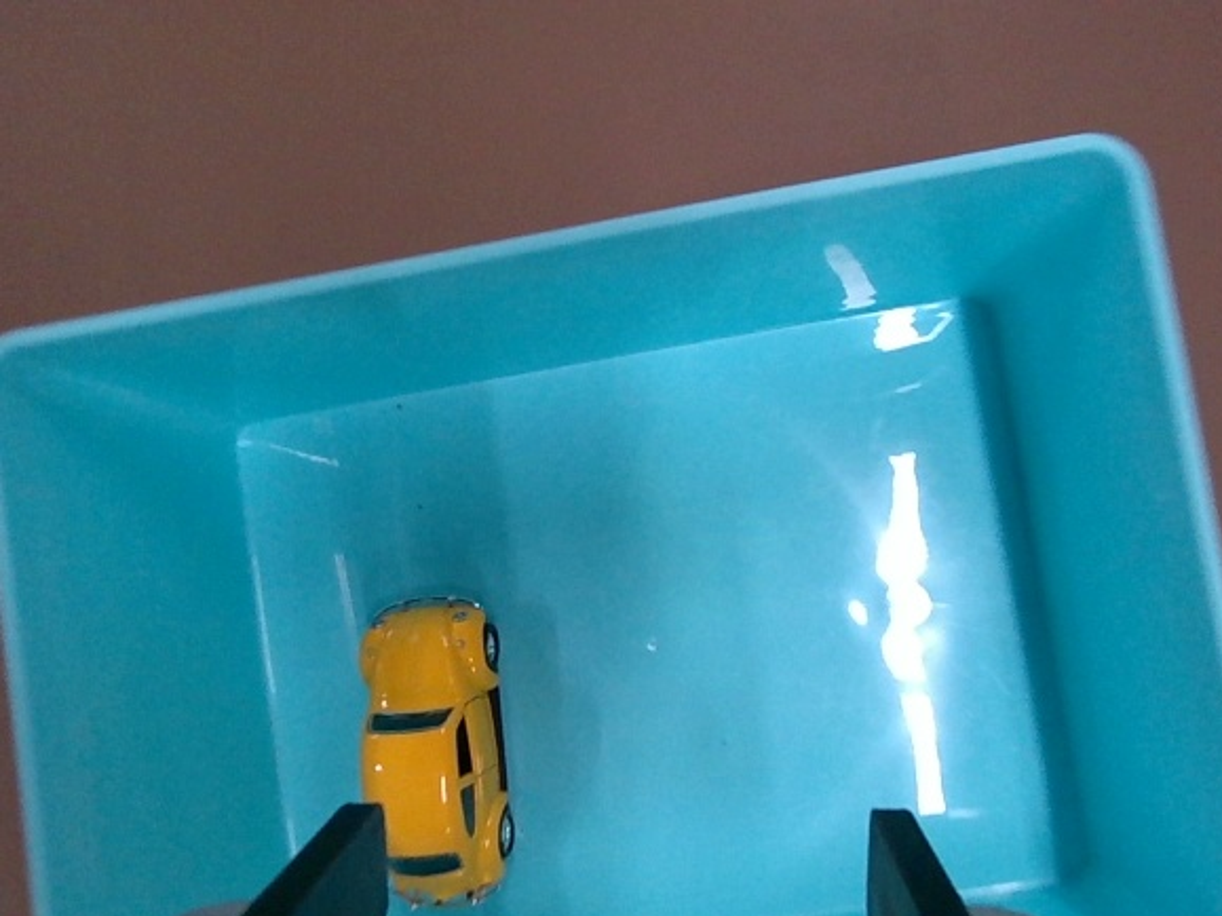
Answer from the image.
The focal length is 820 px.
Q1. If the left half of the photo were blacked out, could you still see the part of the bin at (1182, 509)?
A1. yes

Q2. Would the left arm have the shorter reach to the bin at (1182, 509), if arms stood at the photo's left and right edges?
A2. no

